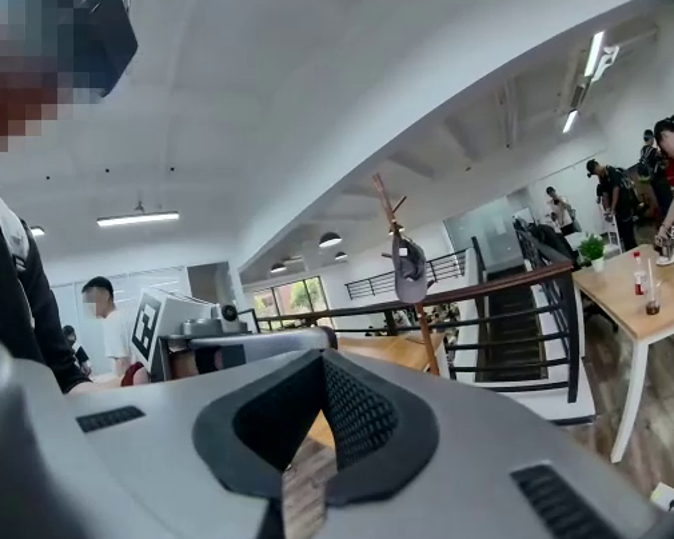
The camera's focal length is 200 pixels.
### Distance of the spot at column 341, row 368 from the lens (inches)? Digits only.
3.5

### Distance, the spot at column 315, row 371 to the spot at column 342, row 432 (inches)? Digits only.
1.3

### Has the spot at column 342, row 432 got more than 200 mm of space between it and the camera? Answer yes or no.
No.

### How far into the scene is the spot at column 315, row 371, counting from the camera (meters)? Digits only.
0.095

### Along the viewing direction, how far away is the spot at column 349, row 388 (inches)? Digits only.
3.2

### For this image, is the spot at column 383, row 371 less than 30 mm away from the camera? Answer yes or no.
No.

